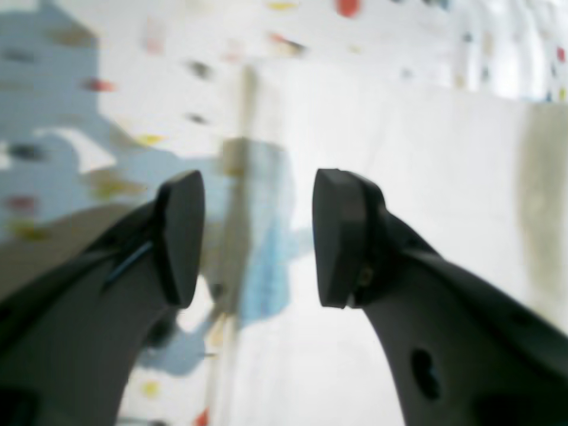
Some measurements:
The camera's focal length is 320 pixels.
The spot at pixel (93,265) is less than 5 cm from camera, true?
no
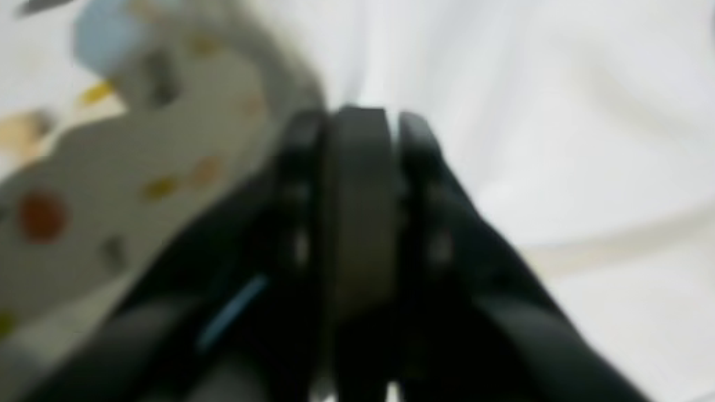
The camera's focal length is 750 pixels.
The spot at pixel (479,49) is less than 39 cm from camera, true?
yes
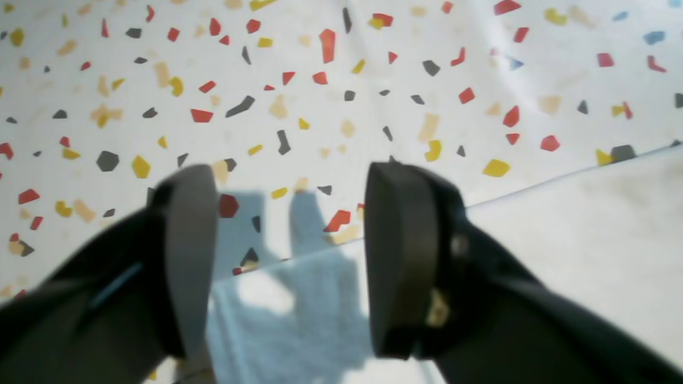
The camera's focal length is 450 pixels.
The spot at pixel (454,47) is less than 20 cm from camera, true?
no
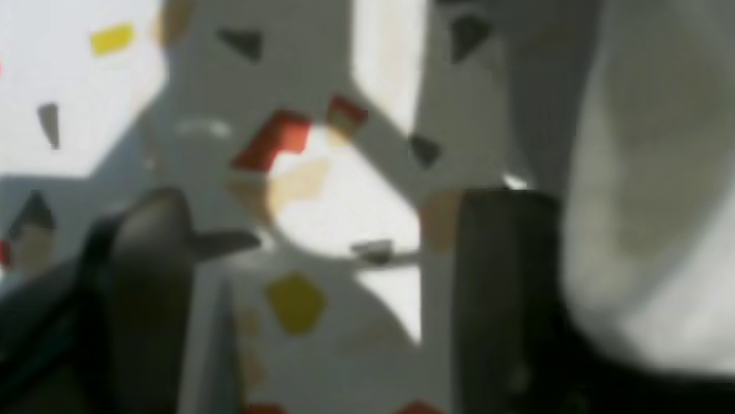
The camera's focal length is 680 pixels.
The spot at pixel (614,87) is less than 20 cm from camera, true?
yes
